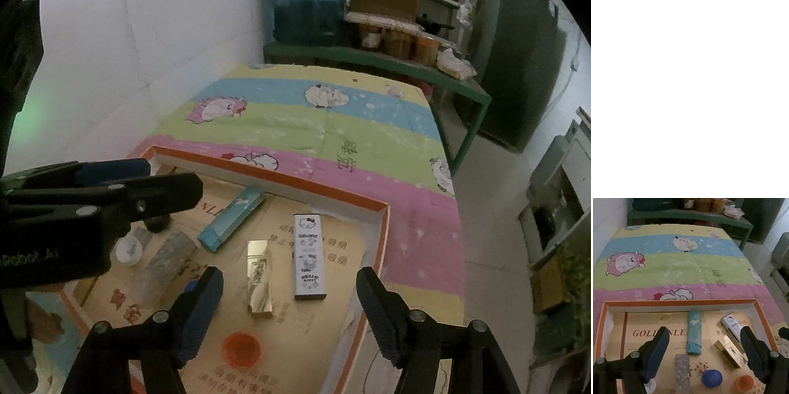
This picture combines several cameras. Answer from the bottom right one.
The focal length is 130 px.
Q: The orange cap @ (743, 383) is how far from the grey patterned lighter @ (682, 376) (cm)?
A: Close to 9.7 cm.
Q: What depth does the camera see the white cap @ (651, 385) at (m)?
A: The camera is 0.137 m from the white cap @ (651, 385).
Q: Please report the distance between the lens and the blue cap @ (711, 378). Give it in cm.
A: Roughly 15.8 cm.
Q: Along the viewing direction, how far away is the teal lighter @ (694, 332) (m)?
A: Roughly 0.202 m from the viewpoint.
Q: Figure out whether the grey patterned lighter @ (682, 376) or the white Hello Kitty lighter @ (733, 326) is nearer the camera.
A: The grey patterned lighter sits closer.
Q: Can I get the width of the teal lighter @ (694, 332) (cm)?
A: About 2.3 cm, judging by the image.
